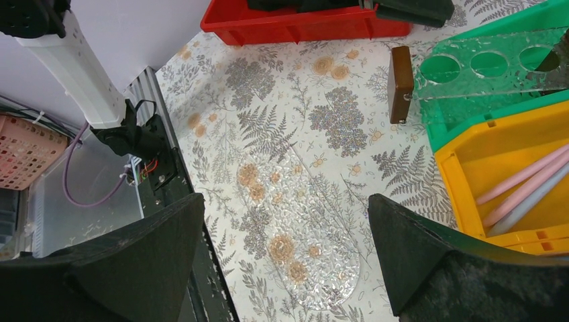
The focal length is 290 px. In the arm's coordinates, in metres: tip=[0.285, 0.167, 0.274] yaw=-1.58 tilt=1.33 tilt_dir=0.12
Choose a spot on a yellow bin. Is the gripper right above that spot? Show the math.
Yellow bin: at (504, 143)
Spot straight below the gripper: (382, 255)
Error right in the picture ≈ 0.155 m
Error up in the picture ≈ 0.107 m
Picture right, in the arm's axes = (cos(yaw), sin(yaw)) = (cos(-1.58), sin(-1.58)) = (-0.009, -1.000)
Picture up, in the arm's axes = (-sin(yaw), cos(yaw)) = (1.000, -0.009)
Move = error right × picture right + error up × picture up = 0.155 × (-0.009, -1.000) + 0.107 × (1.000, -0.009) = (0.106, -0.156) m
New position = tip + move = (0.285, 0.167) + (0.106, -0.156) = (0.391, 0.011) m
Distance to move = √(0.106² + (-0.156)²) = 0.189 m
Lined up (within 0.02 m)? 0.189 ≥ 0.02, so no
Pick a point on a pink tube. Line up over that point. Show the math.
Pink tube: at (544, 161)
Spot straight below the gripper: (382, 255)
Error right in the picture ≈ 0.177 m
Error up in the picture ≈ 0.075 m
Picture right, in the arm's axes = (cos(yaw), sin(yaw)) = (cos(-1.58), sin(-1.58)) = (-0.009, -1.000)
Picture up, in the arm's axes = (-sin(yaw), cos(yaw)) = (1.000, -0.009)
Move = error right × picture right + error up × picture up = 0.177 × (-0.009, -1.000) + 0.075 × (1.000, -0.009) = (0.073, -0.178) m
New position = tip + move = (0.285, 0.167) + (0.073, -0.178) = (0.358, -0.011) m
Distance to move = √(0.073² + (-0.178)²) = 0.192 m
Already lined up (within 0.02 m)? 0.192 ≥ 0.02, so no
